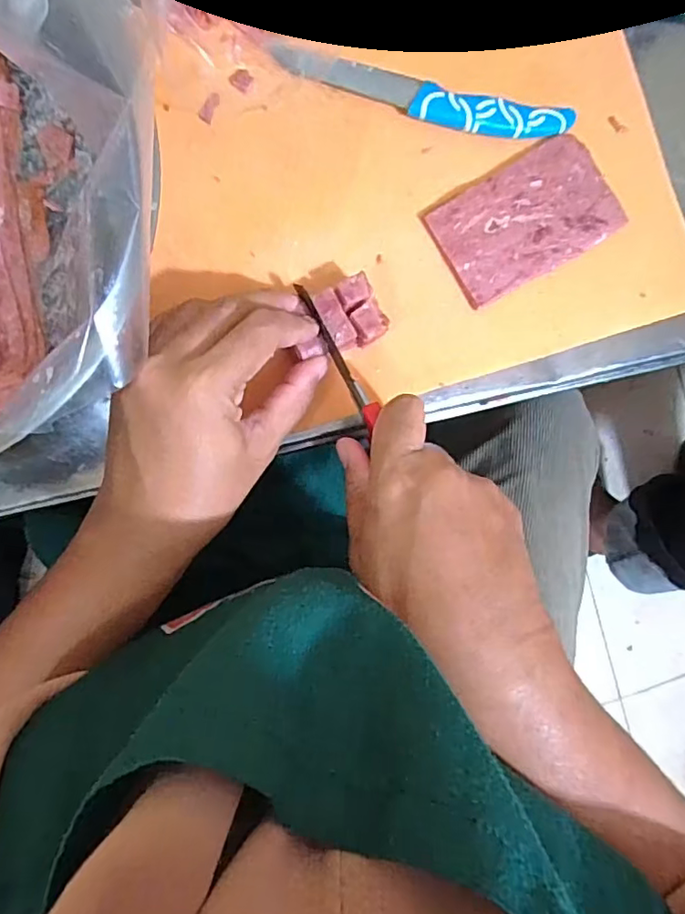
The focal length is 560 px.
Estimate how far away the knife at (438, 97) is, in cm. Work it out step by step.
Opposite edges: (270, 57), (573, 126)
Physical span across the line of sight ~ 17.5 cm
Span in the image = sqrt((573 - 270)**2 + (126 - 57)**2) = 311 px
Depth = focal length * physical span / span in the image = 560 * 17.5 / 311 = 31.5 cm
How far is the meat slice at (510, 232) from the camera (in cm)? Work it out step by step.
Opposite edges: (445, 263), (601, 173)
Physical span across the line of sight ~ 10.4 cm
Span in the image = sqrt((601 - 445)**2 + (263 - 173)**2) = 180 px
Depth = focal length * physical span / span in the image = 560 * 10.4 / 180 = 32.4 cm
